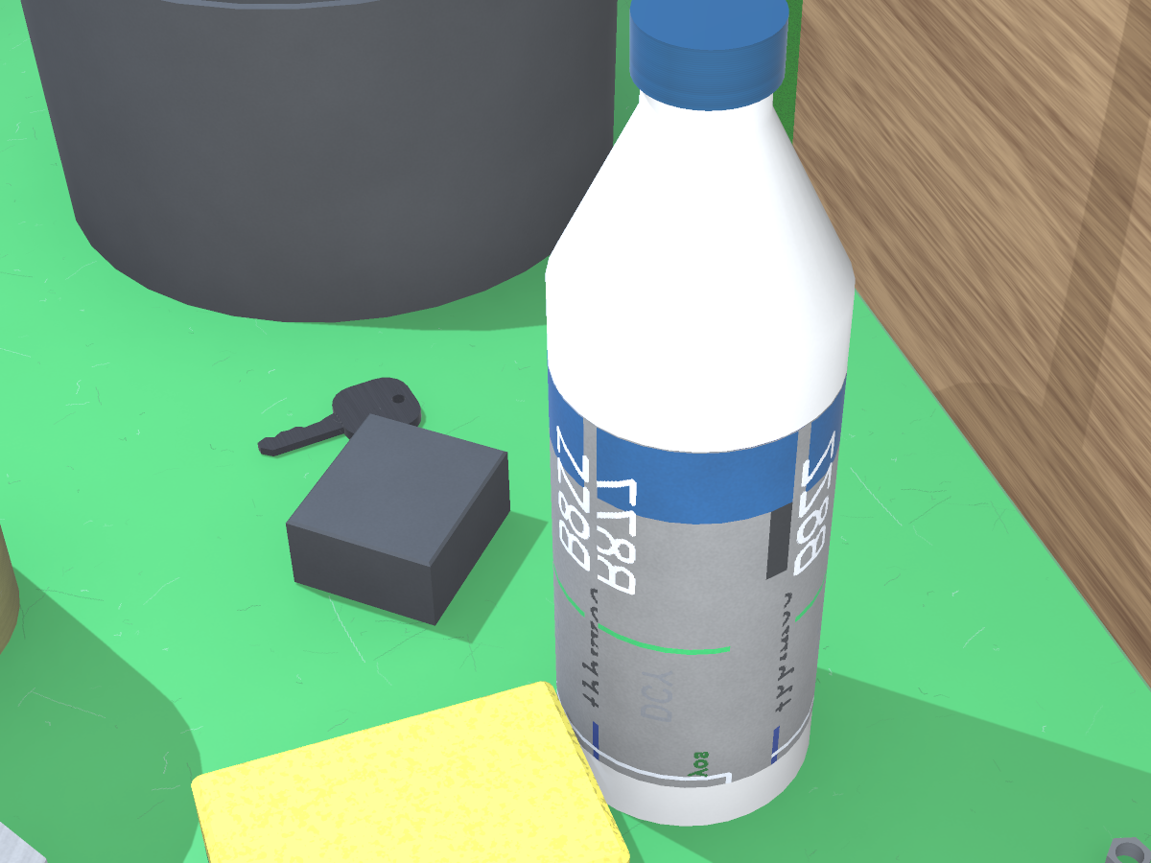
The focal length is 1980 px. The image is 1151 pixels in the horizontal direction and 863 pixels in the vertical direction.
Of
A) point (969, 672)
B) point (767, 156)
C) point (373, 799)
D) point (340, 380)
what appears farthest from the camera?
point (340, 380)

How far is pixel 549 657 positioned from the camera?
0.527 m

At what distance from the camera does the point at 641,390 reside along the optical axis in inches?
15.59

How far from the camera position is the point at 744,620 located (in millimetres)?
439

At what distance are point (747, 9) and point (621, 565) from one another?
12.6cm

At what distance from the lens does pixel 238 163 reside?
23.50 inches

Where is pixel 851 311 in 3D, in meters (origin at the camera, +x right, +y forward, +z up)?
(0.057, 0.409, 0.025)

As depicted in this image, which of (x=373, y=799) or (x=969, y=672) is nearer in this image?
(x=373, y=799)

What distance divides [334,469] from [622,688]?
129mm

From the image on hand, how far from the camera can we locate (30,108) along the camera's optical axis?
2.415 ft

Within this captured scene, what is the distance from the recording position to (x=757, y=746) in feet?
1.546

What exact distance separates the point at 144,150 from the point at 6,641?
163mm

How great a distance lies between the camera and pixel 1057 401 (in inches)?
38.89

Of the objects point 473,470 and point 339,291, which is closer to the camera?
point 473,470

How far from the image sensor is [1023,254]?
98.7cm

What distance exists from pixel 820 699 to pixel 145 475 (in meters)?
0.211

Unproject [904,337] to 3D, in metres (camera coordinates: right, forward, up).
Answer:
(0.191, 1.151, 0.055)
